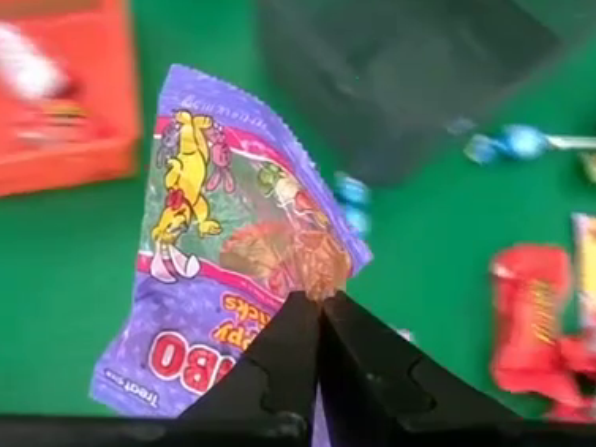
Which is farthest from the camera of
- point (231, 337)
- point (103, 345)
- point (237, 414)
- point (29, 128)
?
point (29, 128)

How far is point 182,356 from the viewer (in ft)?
0.37

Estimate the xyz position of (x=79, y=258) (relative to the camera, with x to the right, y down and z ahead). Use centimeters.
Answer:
(-11.8, 1.9, 26.6)

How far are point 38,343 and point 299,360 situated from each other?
0.22 m

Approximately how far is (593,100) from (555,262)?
0.423 ft

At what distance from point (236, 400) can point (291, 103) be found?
260mm

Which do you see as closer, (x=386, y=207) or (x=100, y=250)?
(x=100, y=250)

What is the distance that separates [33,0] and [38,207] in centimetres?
13.8

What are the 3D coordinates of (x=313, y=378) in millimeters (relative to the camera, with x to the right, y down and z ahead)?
(2, 21, 70)

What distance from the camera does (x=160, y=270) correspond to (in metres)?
0.12

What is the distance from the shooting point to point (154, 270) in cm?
11.7

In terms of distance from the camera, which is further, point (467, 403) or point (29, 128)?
point (29, 128)

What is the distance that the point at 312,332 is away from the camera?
83mm

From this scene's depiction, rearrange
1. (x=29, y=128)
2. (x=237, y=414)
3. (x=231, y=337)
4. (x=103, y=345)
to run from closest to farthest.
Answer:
(x=237, y=414), (x=231, y=337), (x=103, y=345), (x=29, y=128)

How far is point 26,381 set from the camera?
24.0 cm

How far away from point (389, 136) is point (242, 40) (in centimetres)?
14.4

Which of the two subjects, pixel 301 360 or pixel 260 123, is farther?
pixel 260 123

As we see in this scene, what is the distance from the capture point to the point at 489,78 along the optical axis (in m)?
0.34

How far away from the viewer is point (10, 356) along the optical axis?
0.798 feet

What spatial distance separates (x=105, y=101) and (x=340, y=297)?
25.3 cm

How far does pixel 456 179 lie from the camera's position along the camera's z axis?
0.31 m

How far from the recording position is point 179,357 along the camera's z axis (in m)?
0.11

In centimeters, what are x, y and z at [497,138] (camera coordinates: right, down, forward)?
(11.6, -5.0, 31.4)
